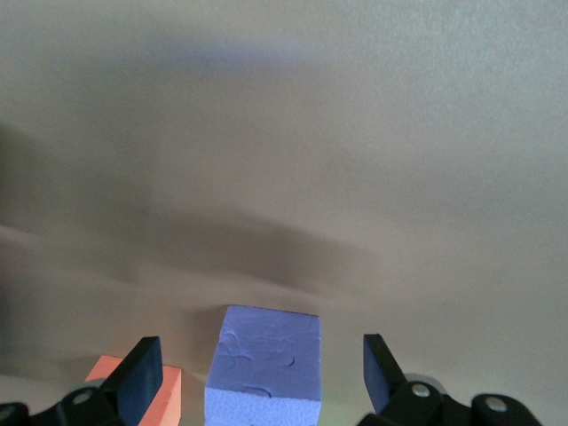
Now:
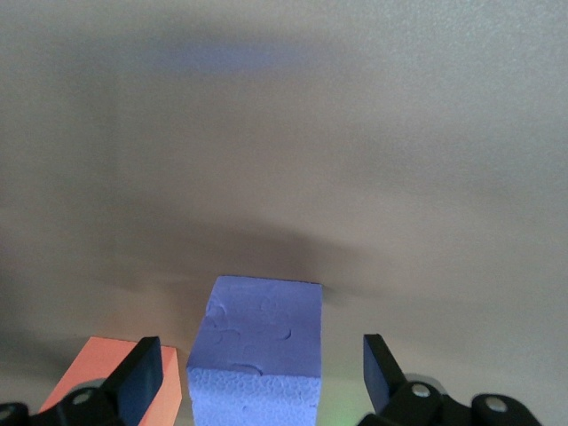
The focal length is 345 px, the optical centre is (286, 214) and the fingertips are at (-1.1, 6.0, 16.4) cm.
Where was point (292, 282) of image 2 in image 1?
[294, 314]
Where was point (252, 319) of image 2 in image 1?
[260, 347]
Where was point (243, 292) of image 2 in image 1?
[252, 321]
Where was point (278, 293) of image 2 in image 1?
[282, 323]
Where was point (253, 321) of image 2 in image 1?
[261, 349]
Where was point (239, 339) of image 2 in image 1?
[250, 364]
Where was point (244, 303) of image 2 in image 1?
[253, 331]
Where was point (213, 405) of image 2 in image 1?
[224, 422]
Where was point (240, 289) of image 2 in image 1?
[249, 319]
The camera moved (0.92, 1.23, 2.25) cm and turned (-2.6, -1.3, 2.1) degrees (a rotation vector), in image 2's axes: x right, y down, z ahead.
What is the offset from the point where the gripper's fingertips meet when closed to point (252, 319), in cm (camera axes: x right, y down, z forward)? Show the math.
Match in image 1: (260, 347)
Lens distortion: small
Corrected for the turn = (260, 347) rotated by (2.6, 1.3, -2.1) degrees = (273, 330)
Parallax in x = 273 - 252 = 21 px
Pixels from centre = 273 - 286 = -13 px
Depth = (focal length · move right - pixels from centre · move ahead) / parallax = (345 · 0.92 - (-13) · 2.25) / 21 = (317.4 - (-29.25)) / 21 = 346.65 / 21 = 16.5 cm
Right of the camera = (x - centre x) · depth / focal length = (252 - 286) · 16.5 / 345 = -1.6 cm
Down from the camera = (y - centre y) · depth / focal length = (319 - 214) · 16.5 / 345 = 5.0 cm
Offset = (right, down, depth) - fingertips = (-1.6, 5.0, 16.5) - (-1.1, 6.0, 16.4) = (-0.5, -1.0, 0.1) cm
If I closed now, would that point be between the fingertips? yes
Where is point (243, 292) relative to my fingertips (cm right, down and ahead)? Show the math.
Match in image 1: (252, 321)
Lens distortion: small
Corrected for the turn = (252, 321) rotated by (2.6, 1.3, -2.1) degrees = (264, 305)
Parallax in x = 264 - 243 = 21 px
Pixels from centre = 264 - 286 = -22 px
Depth = (focal length · move right - pixels from centre · move ahead) / parallax = (345 · 0.92 - (-22) · 2.25) / 21 = (317.4 - (-49.5)) / 21 = 366.9 / 21 = 17.5 cm
Right of the camera = (x - centre x) · depth / focal length = (243 - 286) · 17.5 / 345 = -2.2 cm
Down from the camera = (y - centre y) · depth / focal length = (292 - 214) · 17.5 / 345 = 4.0 cm
Offset = (right, down, depth) - fingertips = (-2.2, 4.0, 17.5) - (-1.1, 6.0, 16.4) = (-1.1, -2.0, 1.1) cm
If I closed now, would that point be between the fingertips? no
